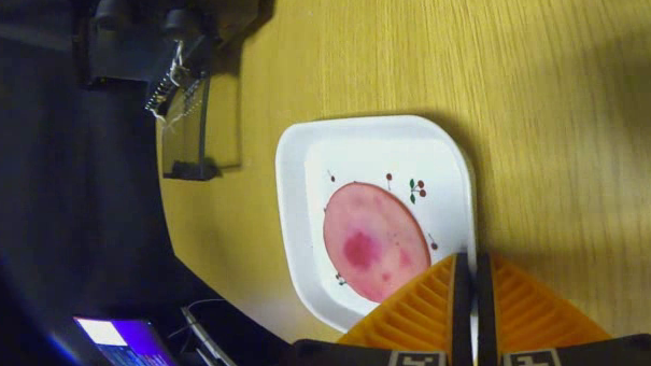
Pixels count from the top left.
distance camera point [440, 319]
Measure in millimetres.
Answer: It's 101 mm away.
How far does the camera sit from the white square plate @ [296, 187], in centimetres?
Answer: Roughly 25.5 cm.
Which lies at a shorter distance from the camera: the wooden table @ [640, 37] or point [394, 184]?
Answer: The wooden table @ [640, 37], I think.
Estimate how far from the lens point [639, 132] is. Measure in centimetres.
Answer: 8.7 cm.
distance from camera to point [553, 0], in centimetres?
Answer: It's 10.2 cm away.
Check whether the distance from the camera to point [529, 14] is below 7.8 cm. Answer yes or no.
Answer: No
